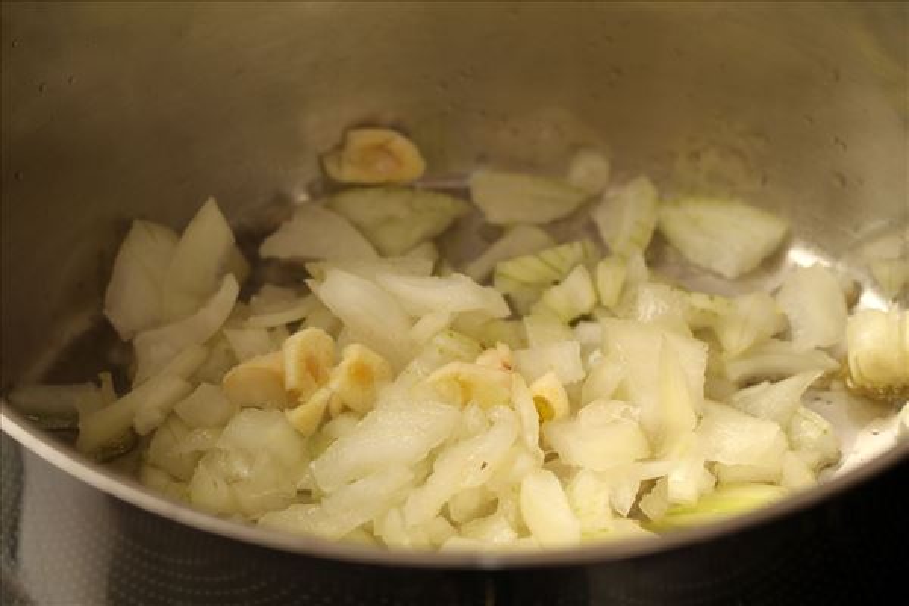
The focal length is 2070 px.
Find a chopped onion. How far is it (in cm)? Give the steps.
Pixel: (397, 215)
Edges: (329, 206), (464, 214)
Size in the image = sqrt((464 - 329)^2 + (214 - 206)^2) = 135 px
Real size ≈ 2.4 cm
Distance = focal length * real size / size in the image = 2070 * 2.4 / 135 = 36.8 cm
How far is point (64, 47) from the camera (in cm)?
34.9
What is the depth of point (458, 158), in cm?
38.6
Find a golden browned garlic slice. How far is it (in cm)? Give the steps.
Pixel: (374, 158)
Edges: (321, 158), (421, 158)
Size in the image = 421 - 321 = 100 px
Real size ≈ 1.8 cm
Distance = focal length * real size / size in the image = 2070 * 1.8 / 100 = 37.3 cm
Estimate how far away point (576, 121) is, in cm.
38.3
